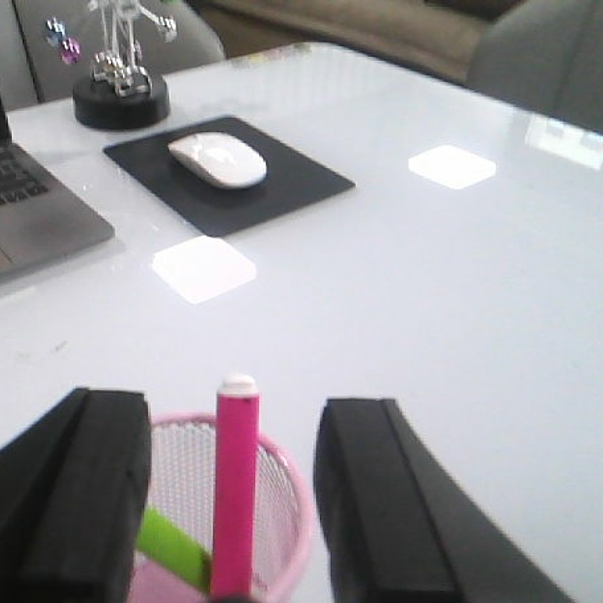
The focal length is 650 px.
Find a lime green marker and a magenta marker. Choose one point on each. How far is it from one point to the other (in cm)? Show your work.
Lime green marker: pixel (163, 541), depth ≈ 23.5 cm
Magenta marker: pixel (236, 429), depth ≈ 23.0 cm
Offset across the image ≈ 4.9 cm
Depth offset = 23.5 − 23.0 = 0.5 cm
Distance = √(offset across the image² + depth offset²) = √(4.9² + 0.5²) = 4.9 cm
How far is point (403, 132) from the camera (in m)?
0.698
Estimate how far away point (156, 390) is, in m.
0.394
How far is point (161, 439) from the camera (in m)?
0.253
